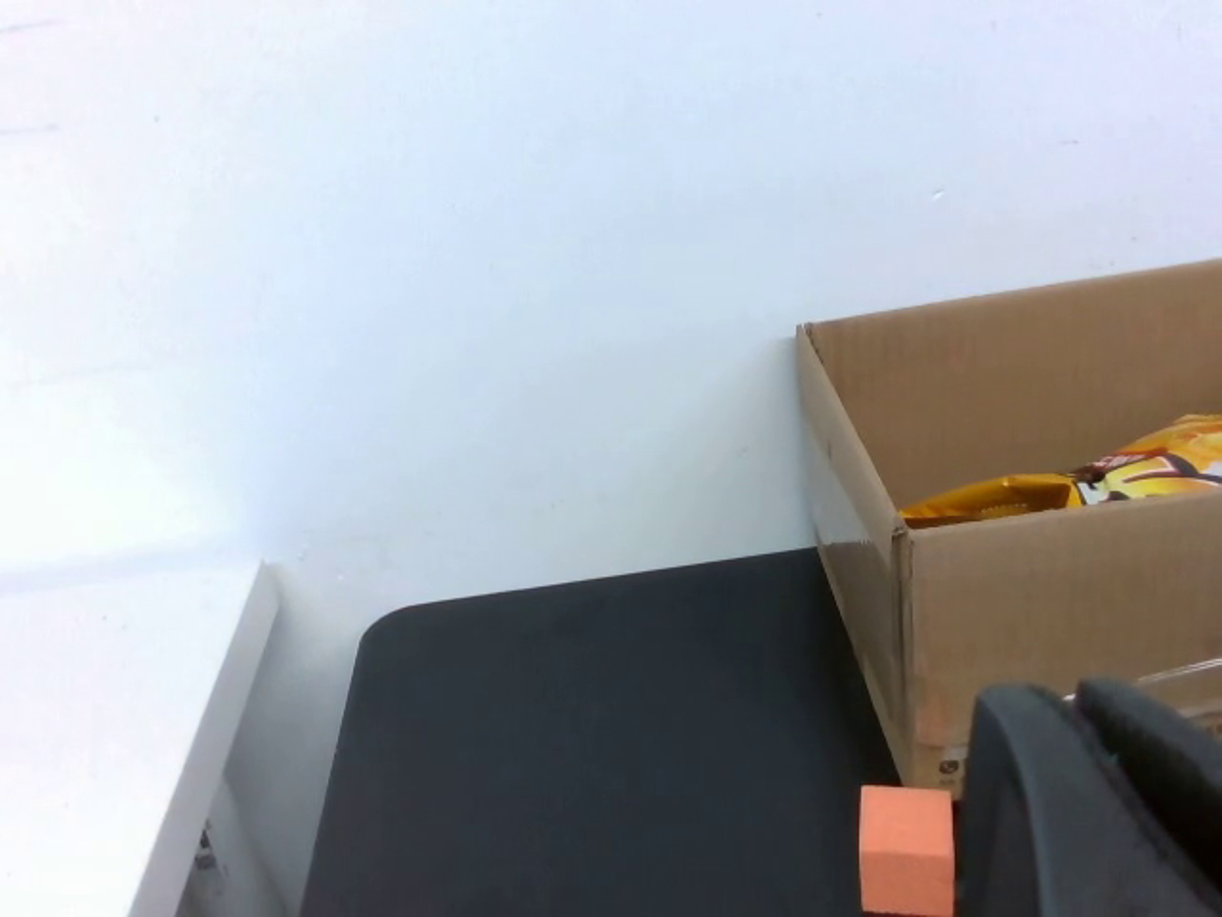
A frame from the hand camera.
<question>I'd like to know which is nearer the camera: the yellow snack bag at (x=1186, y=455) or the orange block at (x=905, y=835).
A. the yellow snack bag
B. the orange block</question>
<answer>B.</answer>
